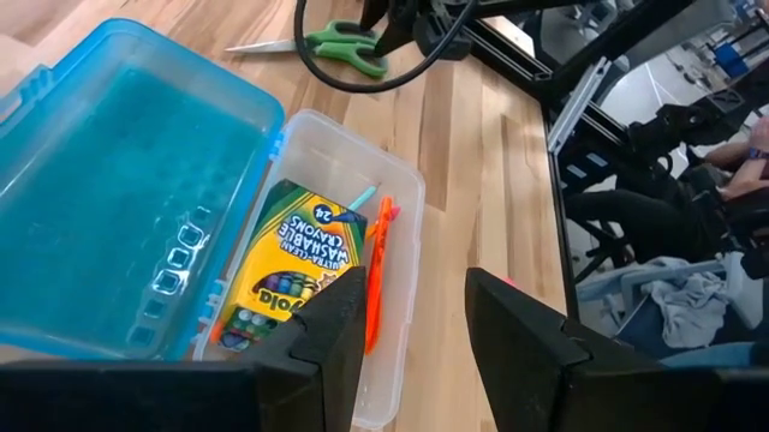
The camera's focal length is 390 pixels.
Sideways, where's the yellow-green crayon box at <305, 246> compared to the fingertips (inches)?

left by 2.6 in

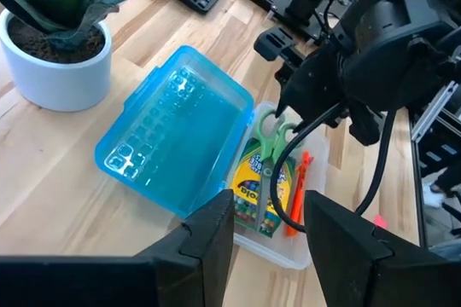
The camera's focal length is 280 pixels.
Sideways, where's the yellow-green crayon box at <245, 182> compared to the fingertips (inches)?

left by 0.6 in

